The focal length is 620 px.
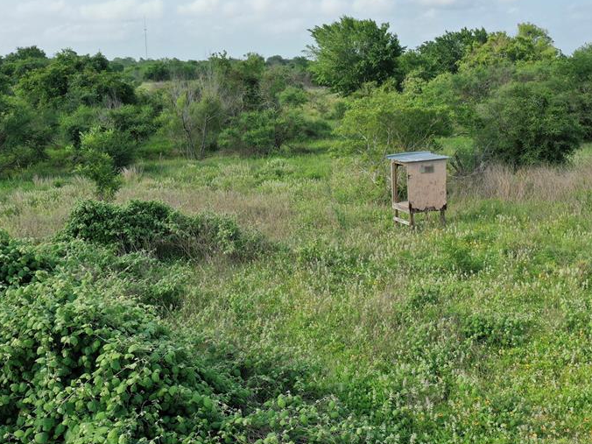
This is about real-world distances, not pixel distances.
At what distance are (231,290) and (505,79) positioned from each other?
22902mm

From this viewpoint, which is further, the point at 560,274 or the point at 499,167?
the point at 499,167

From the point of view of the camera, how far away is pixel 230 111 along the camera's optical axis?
27195 millimetres

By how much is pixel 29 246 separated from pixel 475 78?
24.6 meters

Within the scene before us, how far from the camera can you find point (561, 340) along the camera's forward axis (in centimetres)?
639

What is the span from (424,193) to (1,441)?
831 centimetres

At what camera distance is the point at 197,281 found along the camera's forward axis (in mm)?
8807

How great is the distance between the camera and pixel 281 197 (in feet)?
47.8

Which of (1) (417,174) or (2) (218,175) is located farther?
(2) (218,175)

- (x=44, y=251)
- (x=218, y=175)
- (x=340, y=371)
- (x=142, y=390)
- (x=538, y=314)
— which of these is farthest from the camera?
(x=218, y=175)

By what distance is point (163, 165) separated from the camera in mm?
23082

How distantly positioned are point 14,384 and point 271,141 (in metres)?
21.4

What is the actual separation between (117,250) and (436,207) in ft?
18.3

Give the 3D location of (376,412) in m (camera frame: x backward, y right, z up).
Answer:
(-5.26, 0.68, -1.62)

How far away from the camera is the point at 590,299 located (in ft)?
24.1

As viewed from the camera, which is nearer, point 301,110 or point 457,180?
point 457,180

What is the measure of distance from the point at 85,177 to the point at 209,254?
964 cm

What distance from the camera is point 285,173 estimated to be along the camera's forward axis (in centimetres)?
1932

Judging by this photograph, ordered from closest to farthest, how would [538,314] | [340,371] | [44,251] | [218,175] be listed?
[340,371] → [538,314] → [44,251] → [218,175]

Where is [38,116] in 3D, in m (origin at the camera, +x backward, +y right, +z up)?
(-23.71, -9.52, 3.94)

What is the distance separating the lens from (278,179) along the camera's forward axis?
18.1 meters

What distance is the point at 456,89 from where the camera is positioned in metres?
27.8

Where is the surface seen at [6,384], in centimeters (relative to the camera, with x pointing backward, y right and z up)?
(-480, -216, -122)
